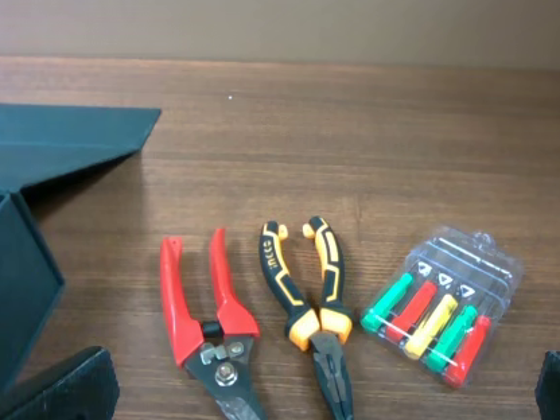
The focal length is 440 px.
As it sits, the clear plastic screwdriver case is 1.8 centimeters tall.
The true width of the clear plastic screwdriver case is 7.3 centimeters.
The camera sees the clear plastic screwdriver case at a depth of 28.6 centimeters.
